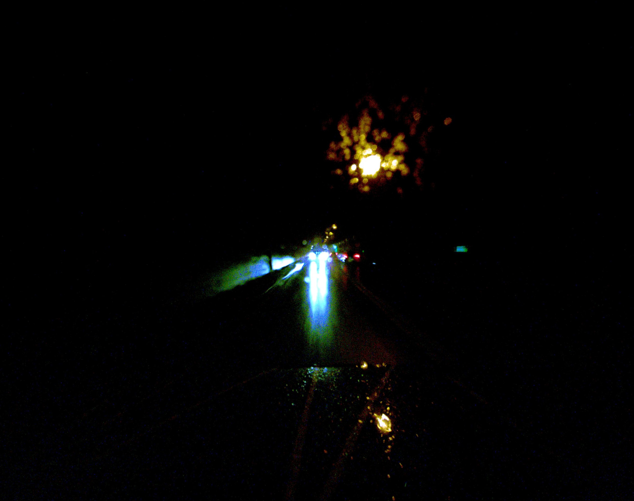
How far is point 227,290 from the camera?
25.9ft

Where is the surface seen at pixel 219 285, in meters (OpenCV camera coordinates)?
(-3.33, 1.10, 7.52)

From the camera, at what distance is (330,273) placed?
52.5ft

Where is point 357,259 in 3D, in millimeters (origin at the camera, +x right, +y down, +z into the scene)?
(4013, 620, 22645)

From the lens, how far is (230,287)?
8.33 m

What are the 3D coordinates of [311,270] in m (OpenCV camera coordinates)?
(-0.53, 1.50, 18.60)

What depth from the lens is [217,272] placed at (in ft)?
24.8

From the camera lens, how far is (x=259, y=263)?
13.0m

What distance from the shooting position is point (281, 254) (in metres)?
20.5

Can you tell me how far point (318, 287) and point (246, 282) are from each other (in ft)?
10.7

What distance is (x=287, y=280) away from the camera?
515 inches

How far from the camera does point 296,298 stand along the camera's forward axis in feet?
26.0

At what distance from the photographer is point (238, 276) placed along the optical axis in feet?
30.6

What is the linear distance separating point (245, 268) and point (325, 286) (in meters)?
3.82
